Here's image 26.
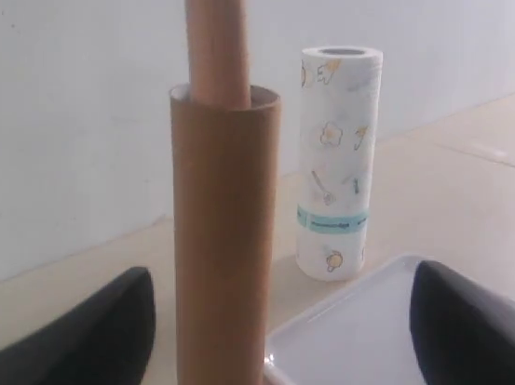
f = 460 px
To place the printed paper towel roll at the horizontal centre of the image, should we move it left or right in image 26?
left

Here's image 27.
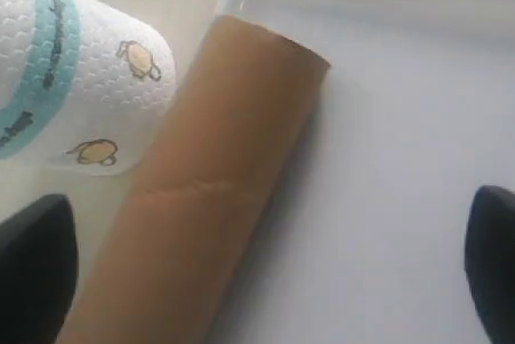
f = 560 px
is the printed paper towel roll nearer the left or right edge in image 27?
left

